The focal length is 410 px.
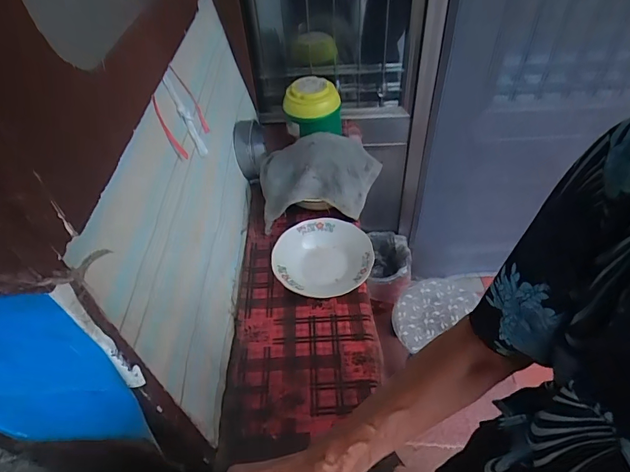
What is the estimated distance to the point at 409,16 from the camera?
0.986 meters

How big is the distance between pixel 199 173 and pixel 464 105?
2.663ft

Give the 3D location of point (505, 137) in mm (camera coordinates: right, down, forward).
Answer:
(559, -290, 1194)

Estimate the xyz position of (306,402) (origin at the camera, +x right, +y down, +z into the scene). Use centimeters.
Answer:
(-1.3, 26.0, 63.6)

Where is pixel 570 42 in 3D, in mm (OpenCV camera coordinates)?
(667, -505, 1061)

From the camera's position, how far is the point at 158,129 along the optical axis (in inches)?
23.22

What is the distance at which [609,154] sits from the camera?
9.92 inches

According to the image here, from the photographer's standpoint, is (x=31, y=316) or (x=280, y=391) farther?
(x=280, y=391)

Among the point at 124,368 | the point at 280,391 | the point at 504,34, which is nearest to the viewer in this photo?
the point at 124,368

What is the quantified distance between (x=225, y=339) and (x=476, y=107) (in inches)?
36.75

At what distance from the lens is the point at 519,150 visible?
1.225 m

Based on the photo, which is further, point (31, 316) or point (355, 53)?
point (355, 53)

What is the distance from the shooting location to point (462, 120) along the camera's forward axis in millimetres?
1176

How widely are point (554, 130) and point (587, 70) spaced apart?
167mm

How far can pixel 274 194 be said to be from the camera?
0.873m

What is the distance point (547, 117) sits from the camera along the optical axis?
45.39 inches

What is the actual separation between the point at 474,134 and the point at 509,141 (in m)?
0.108

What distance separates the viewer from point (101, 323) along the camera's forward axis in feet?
1.016

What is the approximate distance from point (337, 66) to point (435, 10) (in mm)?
289

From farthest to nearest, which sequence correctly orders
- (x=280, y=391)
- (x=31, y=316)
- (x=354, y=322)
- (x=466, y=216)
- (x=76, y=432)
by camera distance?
(x=466, y=216)
(x=354, y=322)
(x=280, y=391)
(x=76, y=432)
(x=31, y=316)

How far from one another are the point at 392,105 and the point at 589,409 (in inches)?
40.96

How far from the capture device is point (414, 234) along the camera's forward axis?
1.472 metres

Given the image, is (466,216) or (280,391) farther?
(466,216)
